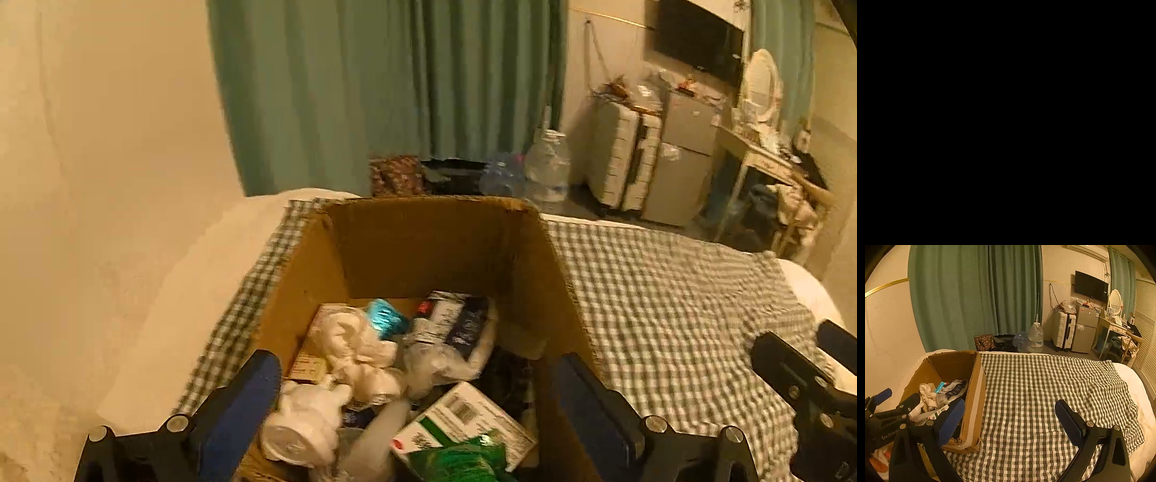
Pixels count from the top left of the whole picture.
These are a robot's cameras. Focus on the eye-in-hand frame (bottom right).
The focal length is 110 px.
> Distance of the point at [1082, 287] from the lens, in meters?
About 1.214 m
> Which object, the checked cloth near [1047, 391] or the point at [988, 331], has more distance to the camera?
The point at [988, 331]
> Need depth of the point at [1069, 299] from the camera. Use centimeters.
About 146.0 cm
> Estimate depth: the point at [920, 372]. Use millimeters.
About 293 mm
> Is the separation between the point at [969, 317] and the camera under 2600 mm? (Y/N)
Y
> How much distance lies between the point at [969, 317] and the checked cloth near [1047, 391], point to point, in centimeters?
About 122.1 cm
